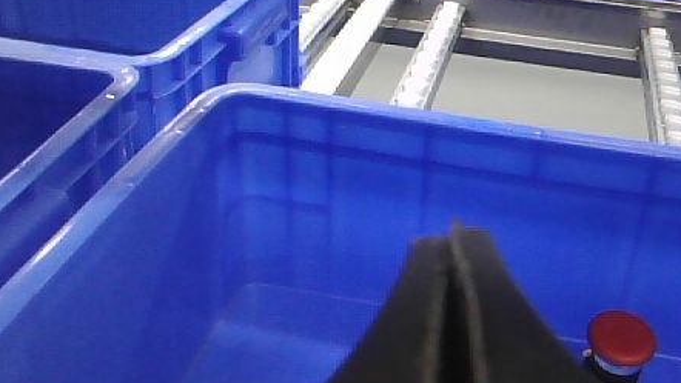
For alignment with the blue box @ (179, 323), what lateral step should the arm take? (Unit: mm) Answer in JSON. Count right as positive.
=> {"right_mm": -162}
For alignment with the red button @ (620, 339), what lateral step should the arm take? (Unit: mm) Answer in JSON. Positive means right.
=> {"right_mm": 100}
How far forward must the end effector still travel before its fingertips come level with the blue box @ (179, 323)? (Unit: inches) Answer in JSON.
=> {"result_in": 11.3}
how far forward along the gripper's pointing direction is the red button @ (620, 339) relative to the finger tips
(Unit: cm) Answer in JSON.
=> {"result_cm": 25.9}
